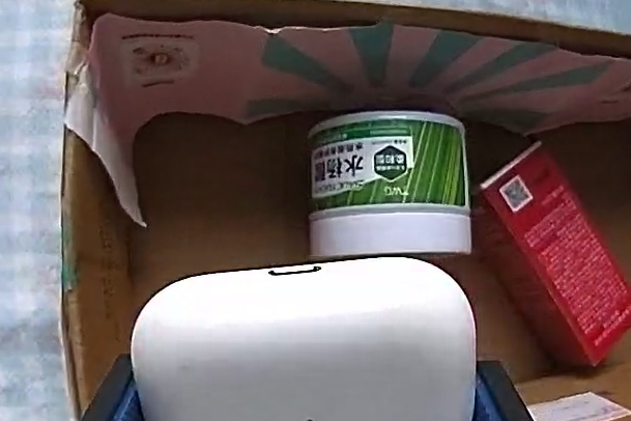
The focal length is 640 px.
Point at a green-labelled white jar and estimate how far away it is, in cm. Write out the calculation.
Position in the image: (386, 188)
Edge pixels: (308, 186), (469, 181)
Size in pixels = sqrt((469 - 308)^2 + (186 - 181)^2) = 161 px
True size: about 6.4 cm
Distance = focal length * true size / size in pixels = 640 * 6.4 / 161 = 25.4 cm
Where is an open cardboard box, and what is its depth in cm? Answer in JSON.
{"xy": [94, 240], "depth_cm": 19.8}
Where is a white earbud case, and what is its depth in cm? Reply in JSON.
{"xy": [307, 380], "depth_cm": 9.0}
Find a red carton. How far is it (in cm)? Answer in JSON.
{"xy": [561, 260], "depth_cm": 27.3}
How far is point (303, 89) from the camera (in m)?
0.255
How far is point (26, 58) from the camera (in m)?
0.265
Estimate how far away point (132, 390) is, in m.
0.097
